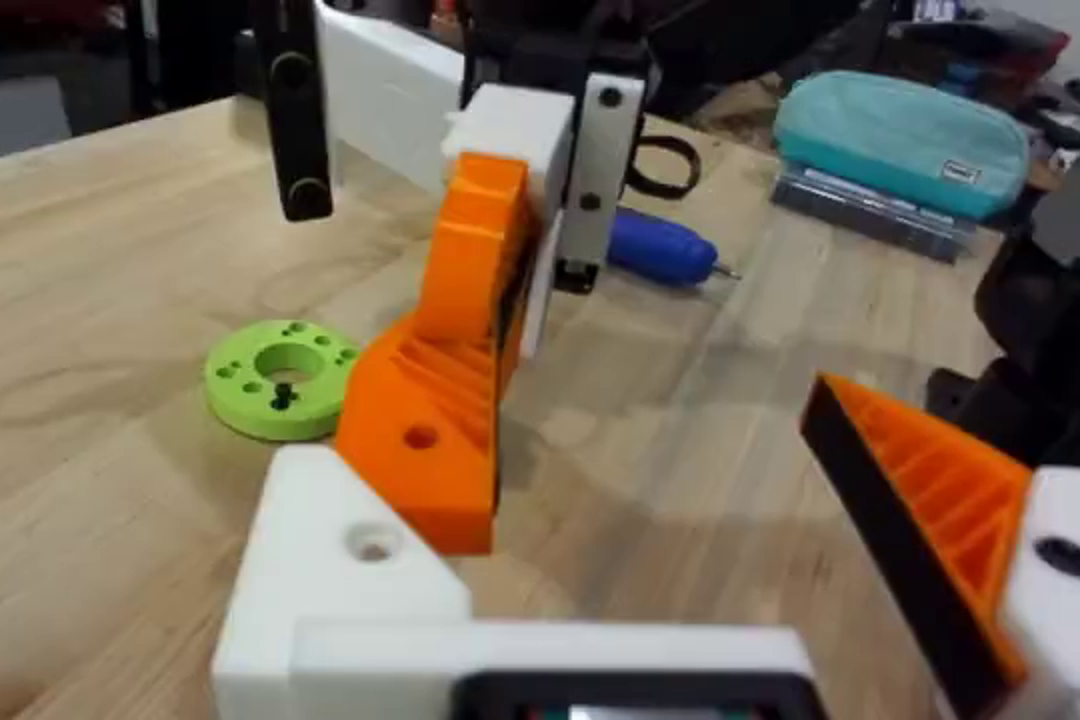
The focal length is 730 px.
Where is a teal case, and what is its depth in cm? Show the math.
Location: (905, 139)
Endpoints: (886, 191), (921, 87)
Span in pixels = √((921 − 886)² + (191 − 87)²) = 110 px
Physical span ≈ 11.1 cm
Distance = focal length × physical span / span in pixels = 730 × 11.1 / 110 = 73.7 cm
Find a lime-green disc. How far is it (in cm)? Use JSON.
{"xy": [279, 369], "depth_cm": 42.1}
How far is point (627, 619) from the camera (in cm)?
33.2
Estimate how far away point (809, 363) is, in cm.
53.0
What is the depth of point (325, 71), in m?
0.32
